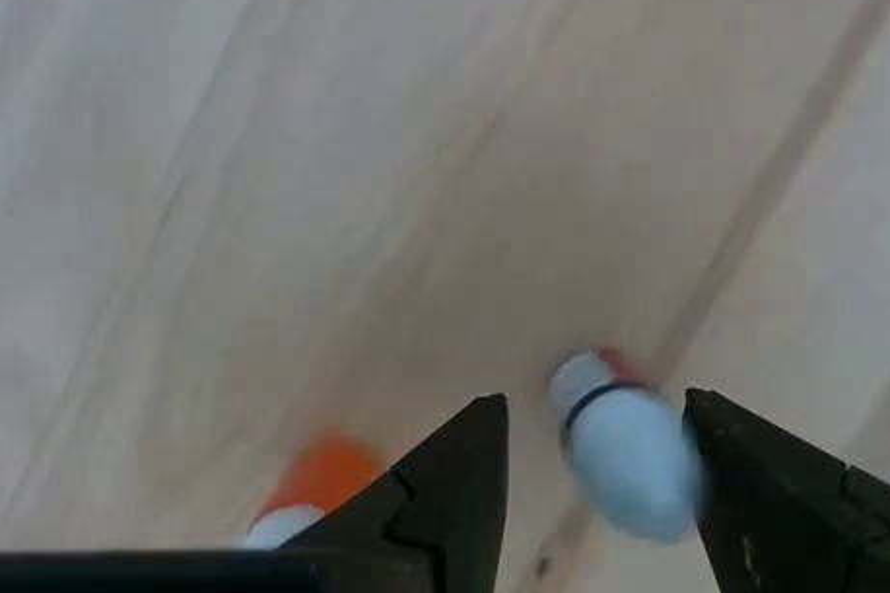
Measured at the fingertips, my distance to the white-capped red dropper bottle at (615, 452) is 1.5cm.
